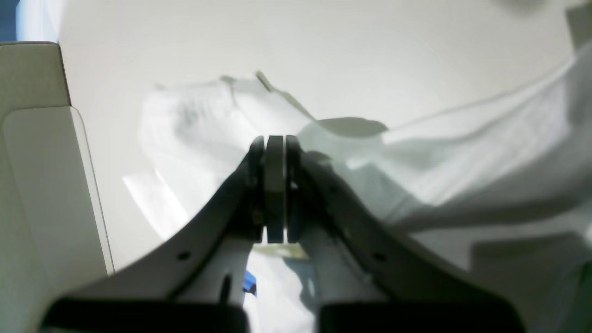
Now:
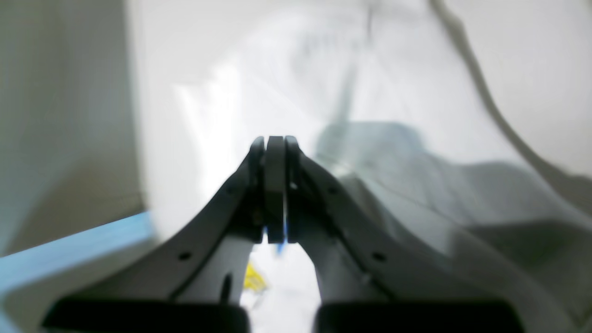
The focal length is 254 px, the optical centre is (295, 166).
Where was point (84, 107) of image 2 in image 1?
[48, 239]
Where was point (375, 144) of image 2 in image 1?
hidden
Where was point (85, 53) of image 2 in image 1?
[48, 186]
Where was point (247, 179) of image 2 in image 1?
on the gripper
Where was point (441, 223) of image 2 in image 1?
hidden
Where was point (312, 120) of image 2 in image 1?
hidden
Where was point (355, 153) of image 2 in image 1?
hidden
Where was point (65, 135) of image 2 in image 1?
[26, 274]
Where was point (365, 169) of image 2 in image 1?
hidden
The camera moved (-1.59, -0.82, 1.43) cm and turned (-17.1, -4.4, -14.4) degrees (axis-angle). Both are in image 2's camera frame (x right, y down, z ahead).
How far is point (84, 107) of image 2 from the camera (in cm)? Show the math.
Match in image 1: (48, 239)
Lens distortion: small
Corrected for the turn = (48, 239) rotated by (17.1, 4.4, 14.4) degrees = (84, 104)
Parallax in y = 104 − 107 = -3 px, too small to triangulate
Estimated depth ≈ 43.6 cm
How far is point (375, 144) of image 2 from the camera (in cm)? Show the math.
Match in image 1: hidden, so can't triangulate
Estimated depth ≈ 12.7 cm
